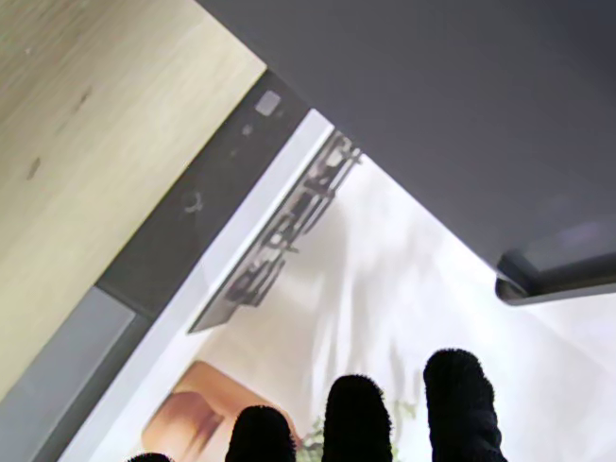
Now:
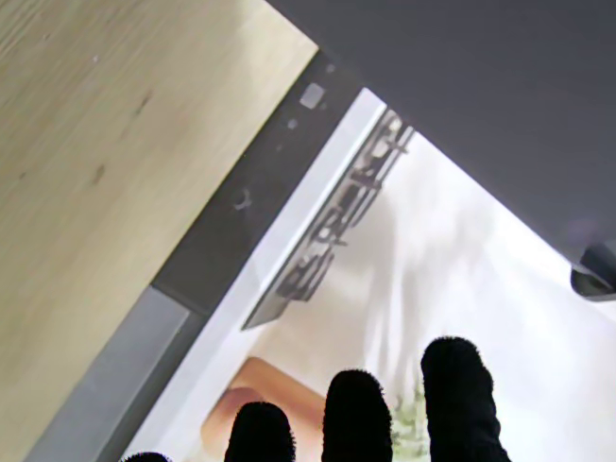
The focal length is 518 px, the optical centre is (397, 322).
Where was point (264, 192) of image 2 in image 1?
[216, 195]
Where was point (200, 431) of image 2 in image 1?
[141, 435]
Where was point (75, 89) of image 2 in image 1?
[5, 80]
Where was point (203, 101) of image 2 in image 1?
[150, 101]
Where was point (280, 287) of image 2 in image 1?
[228, 292]
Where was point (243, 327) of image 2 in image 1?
[189, 330]
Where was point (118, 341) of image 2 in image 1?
[59, 342]
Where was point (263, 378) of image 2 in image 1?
[208, 382]
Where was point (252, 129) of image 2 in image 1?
[206, 133]
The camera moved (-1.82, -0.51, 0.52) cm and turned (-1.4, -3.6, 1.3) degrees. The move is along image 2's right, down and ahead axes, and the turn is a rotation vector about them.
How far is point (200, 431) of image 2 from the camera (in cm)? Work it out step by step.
In image 1: (141, 435)
Lens distortion: small
With the camera's turn undone = (141, 435) rotated by (1.4, 3.6, -1.3) degrees = (184, 424)
Disparity in x = 184 - 200 = -16 px
Pixels from centre = 184 - 397 = -213 px
Depth = (focal length * move right - pixels from centre * move ahead) / disparity = (518 * (-1.82) - (-213) * 0.52) / (-16) = (-942.76 - (-110.76)) / (-16) = -832 / (-16) = 52.0 cm
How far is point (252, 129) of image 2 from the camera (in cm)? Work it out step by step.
In image 1: (206, 133)
Lens distortion: small
With the camera's turn undone = (206, 133) rotated by (1.4, 3.6, -1.3) degrees = (236, 127)
Disparity in x = 236 - 252 = -16 px
Pixels from centre = 236 - 397 = -161 px
Depth = (focal length * move right - pixels from centre * move ahead) / disparity = (518 * (-1.82) - (-161) * 0.52) / (-16) = (-942.76 - (-83.72)) / (-16) = -859.04 / (-16) = 53.7 cm
